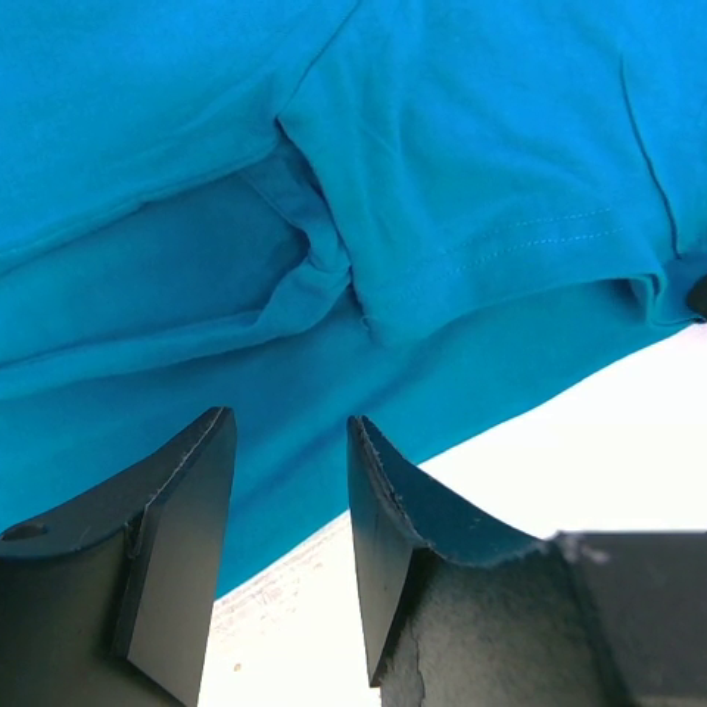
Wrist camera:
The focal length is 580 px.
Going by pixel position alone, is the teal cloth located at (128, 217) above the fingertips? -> yes
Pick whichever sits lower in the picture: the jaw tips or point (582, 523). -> point (582, 523)
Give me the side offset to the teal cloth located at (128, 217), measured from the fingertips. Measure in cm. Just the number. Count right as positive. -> -4.4
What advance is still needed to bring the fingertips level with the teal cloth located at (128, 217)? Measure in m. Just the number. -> 0.047
